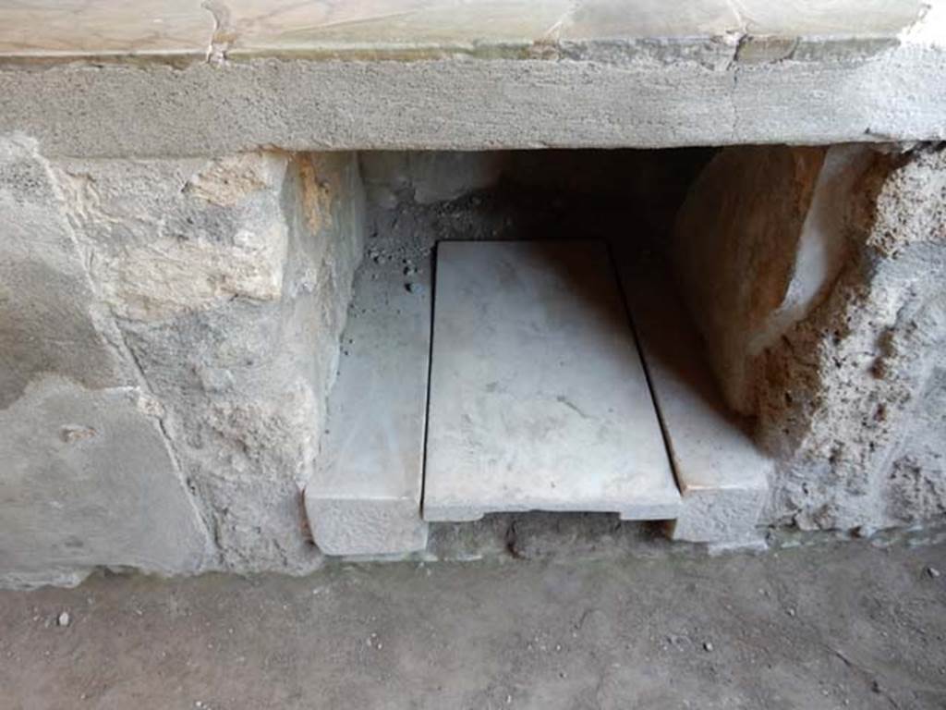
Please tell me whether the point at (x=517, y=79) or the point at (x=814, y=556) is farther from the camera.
the point at (x=814, y=556)
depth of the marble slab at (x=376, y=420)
4.6 ft
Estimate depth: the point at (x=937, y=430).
4.3 ft
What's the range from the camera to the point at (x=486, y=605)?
4.6 ft
